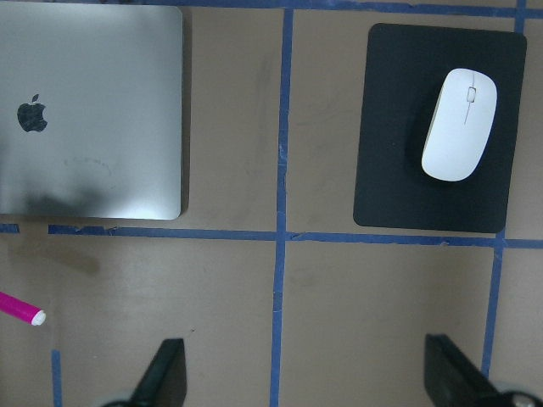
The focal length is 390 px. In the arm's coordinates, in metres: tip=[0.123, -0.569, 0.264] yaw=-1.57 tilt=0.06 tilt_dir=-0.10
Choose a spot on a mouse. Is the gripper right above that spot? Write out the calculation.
Mouse: pixel (462, 119)
Going straight down, the gripper lands at: (283, 244)
Offset right in the picture: about 0.179 m
Offset up in the picture: about 0.126 m
Picture right, in the arm's axes = (cos(yaw), sin(yaw)) = (cos(-1.57), sin(-1.57)) = (0.001, -1.000)
Picture up, in the arm's axes = (-sin(yaw), cos(yaw)) = (1.000, 0.001)
Move = offset right * picture right + offset up * picture up = 0.179 * (0.001, -1.000) + 0.126 * (1.000, 0.001) = (0.126, -0.179) m
New position = tip + move = (0.123, -0.569) + (0.126, -0.179) = (0.249, -0.748) m
Length of the move = sqrt(0.126^2 + (-0.179)^2) = 0.219 m
Lined up (within 0.02 m)? 0.219 >= 0.02, so no
